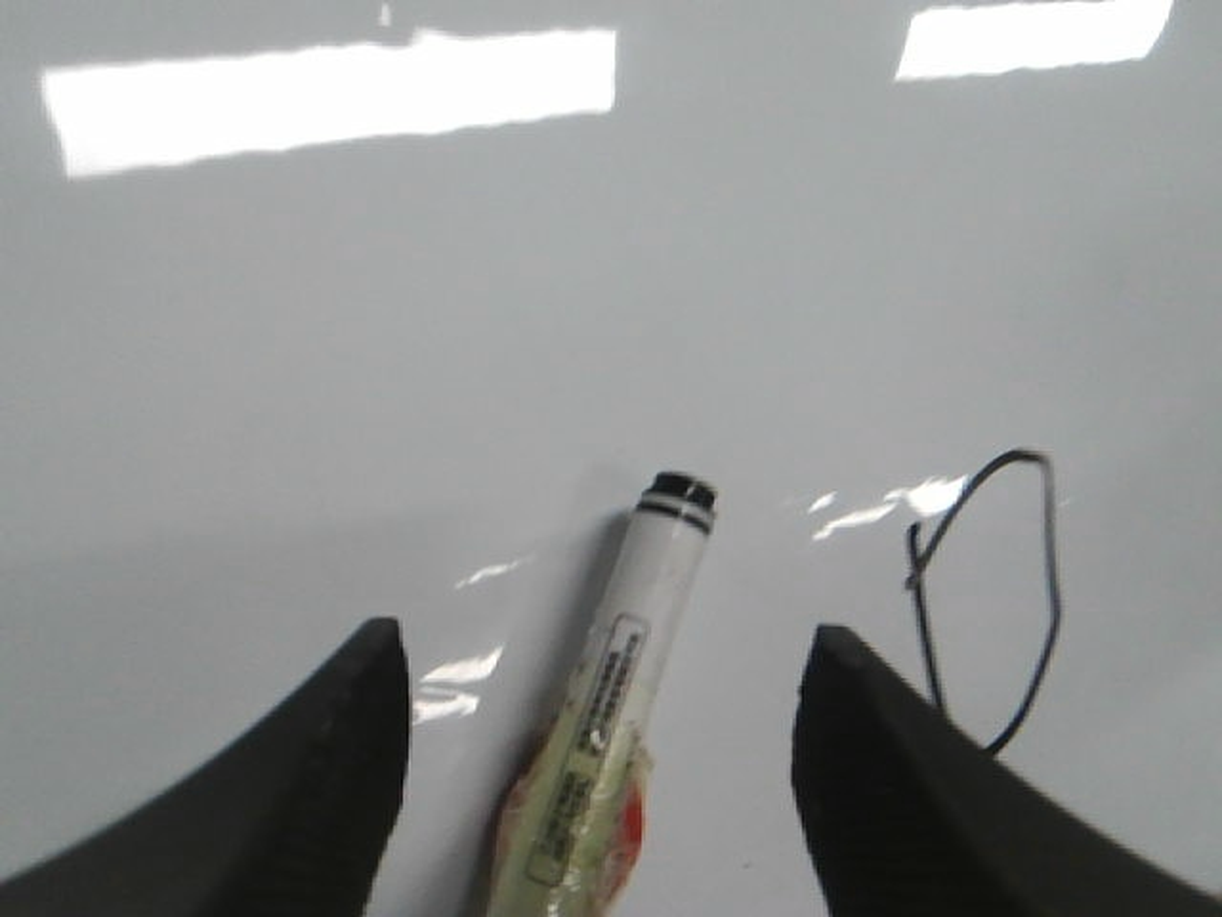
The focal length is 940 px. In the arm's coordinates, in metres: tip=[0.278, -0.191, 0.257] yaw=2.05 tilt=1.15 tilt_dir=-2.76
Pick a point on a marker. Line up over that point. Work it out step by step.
Marker: pixel (623, 698)
Spot straight below the gripper: (517, 868)
Error right in the image ~ 0.014 m
Error up in the image ~ 0.024 m
Image right, in the arm's axes = (cos(yaw), sin(yaw)) = (cos(2.05), sin(2.05)) = (-0.461, 0.887)
Image up, in the arm's axes = (-sin(yaw), cos(yaw)) = (-0.887, -0.461)
Move = error right * image right + error up * image up = 0.014 * (-0.461, 0.887) + 0.024 * (-0.887, -0.461) = (-0.028, 0.001) m
Target = tip + move = (0.278, -0.191) + (-0.028, 0.001) = (0.250, -0.190) m
Length of the move = sqrt((-0.028)**2 + 0.001**2) = 0.028 m
Already lined up (within 0.02 m)? 0.028 >= 0.02, so no
